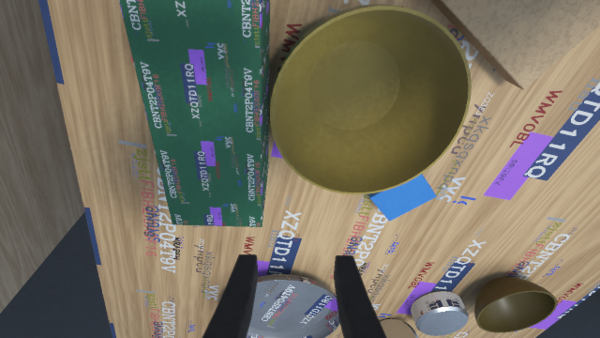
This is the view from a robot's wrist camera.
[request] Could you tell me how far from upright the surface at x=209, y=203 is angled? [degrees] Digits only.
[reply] 90
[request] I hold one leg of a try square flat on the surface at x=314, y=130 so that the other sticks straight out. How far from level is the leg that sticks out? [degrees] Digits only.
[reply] 47
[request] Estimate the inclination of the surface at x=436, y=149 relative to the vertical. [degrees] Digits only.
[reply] 3
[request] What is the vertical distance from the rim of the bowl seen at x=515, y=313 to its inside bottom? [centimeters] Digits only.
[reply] 4.3
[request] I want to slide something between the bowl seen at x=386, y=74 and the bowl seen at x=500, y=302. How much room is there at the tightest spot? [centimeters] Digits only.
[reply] 29.8
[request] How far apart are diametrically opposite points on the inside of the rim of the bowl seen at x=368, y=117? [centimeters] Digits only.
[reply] 15.3
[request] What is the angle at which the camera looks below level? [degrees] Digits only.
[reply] 56
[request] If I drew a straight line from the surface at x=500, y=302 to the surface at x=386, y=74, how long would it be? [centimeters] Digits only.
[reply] 45.9
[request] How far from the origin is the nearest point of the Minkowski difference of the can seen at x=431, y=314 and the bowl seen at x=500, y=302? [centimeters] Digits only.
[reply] 0.8
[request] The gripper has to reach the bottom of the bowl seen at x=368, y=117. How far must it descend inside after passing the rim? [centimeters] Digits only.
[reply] 6.6
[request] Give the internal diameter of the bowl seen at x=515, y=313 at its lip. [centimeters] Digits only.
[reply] 10.9
